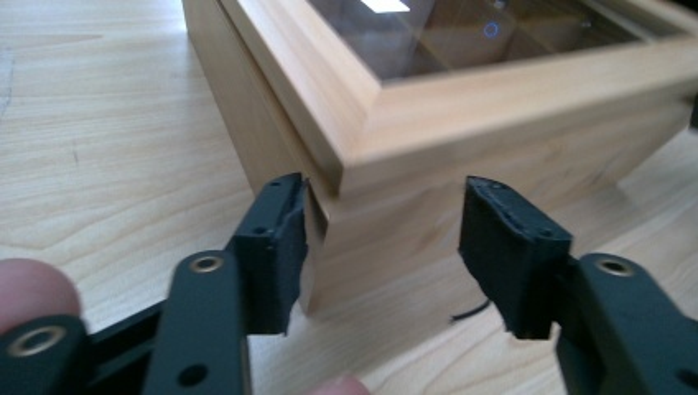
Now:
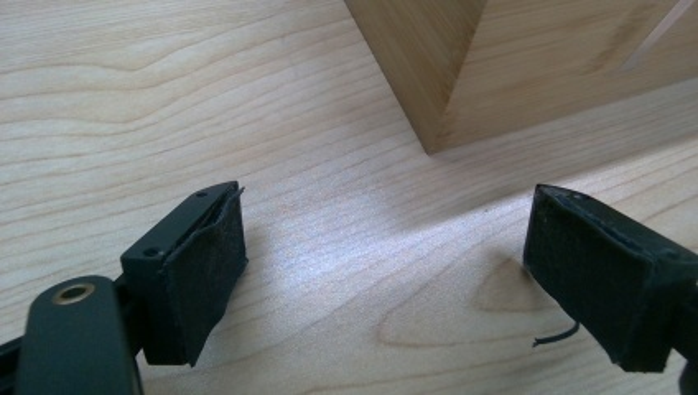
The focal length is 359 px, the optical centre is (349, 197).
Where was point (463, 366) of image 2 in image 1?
out of view
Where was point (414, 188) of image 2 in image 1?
[290, 349]
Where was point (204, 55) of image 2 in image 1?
[111, 229]
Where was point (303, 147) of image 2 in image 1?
hidden
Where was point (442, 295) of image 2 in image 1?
out of view
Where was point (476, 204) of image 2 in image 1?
[339, 359]
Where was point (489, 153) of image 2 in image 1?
[350, 312]
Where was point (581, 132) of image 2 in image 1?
[418, 287]
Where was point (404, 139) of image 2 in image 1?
hidden
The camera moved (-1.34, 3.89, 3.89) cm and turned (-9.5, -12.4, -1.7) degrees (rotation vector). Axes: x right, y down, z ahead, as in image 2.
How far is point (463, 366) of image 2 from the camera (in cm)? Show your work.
Same point in image 1: out of view, so can't triangulate
Depth ≈ 9.1 cm
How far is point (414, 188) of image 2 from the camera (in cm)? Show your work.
Same point in image 1: (290, 349)
Lens distortion: small
With the camera's turn undone = (290, 349) rotated by (9.5, 12.4, 1.7) degrees = (366, 281)
Disparity in y = 281 - 188 = 93 px
Pixels from centre = 281 - 197 = 84 px
Depth = (focal length * move down - pixels from centre * move ahead) / disparity = (359 * 3.89 - 84 * 3.89) / 93 = (1396.51 - 326.76) / 93 = 1069.75 / 93 = 11.5 cm
